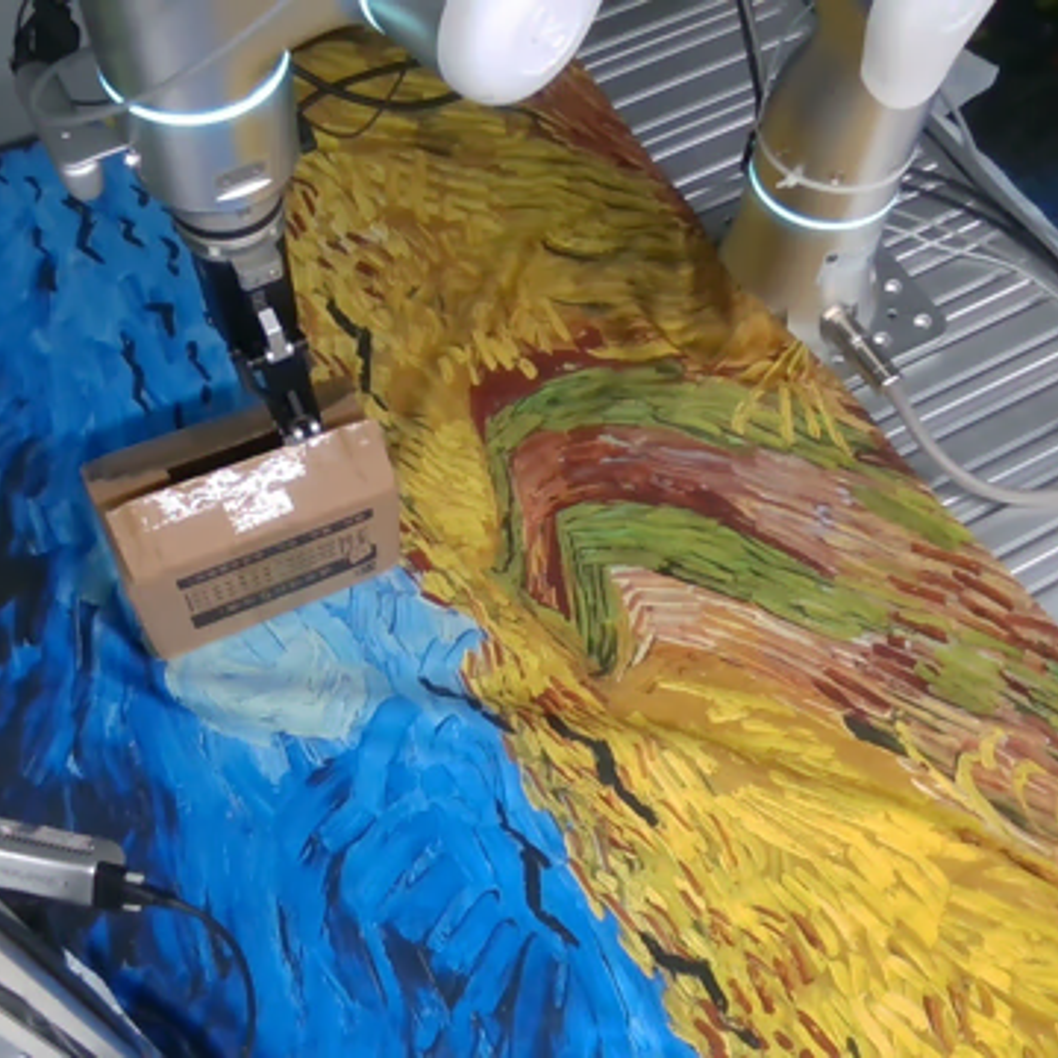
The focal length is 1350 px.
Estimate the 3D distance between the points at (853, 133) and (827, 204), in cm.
7.6
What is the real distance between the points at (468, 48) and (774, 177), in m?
0.51
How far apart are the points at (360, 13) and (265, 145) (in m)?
0.09
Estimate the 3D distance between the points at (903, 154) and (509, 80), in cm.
50.0
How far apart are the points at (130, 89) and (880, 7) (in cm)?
50.4
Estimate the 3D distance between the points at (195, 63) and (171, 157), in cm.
7.0
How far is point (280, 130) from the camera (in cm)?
74.0
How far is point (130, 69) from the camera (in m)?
0.67
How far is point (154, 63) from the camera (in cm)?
66.3
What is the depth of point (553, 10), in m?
0.64
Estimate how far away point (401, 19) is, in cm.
65.6
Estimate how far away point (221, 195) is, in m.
0.75
